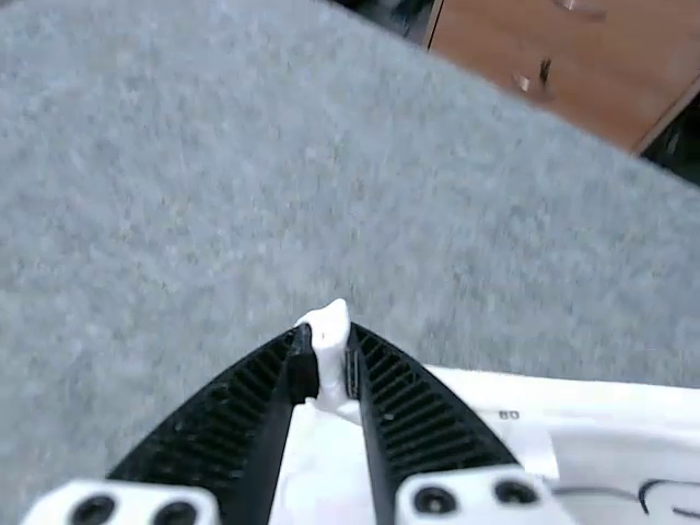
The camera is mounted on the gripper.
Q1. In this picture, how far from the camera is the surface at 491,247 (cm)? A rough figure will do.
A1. 29

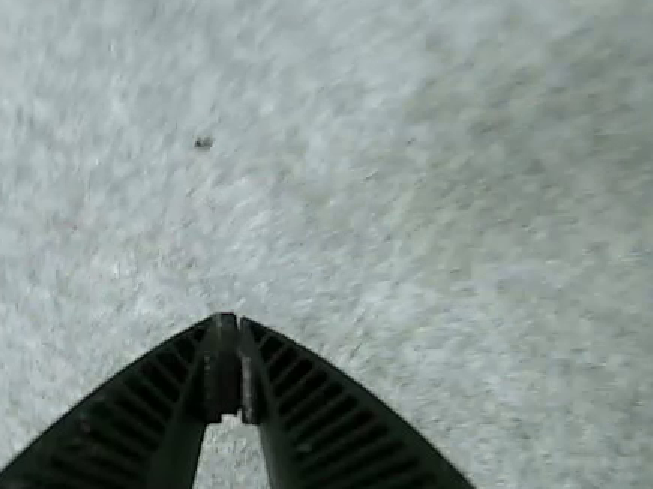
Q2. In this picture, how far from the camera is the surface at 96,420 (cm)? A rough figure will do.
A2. 10

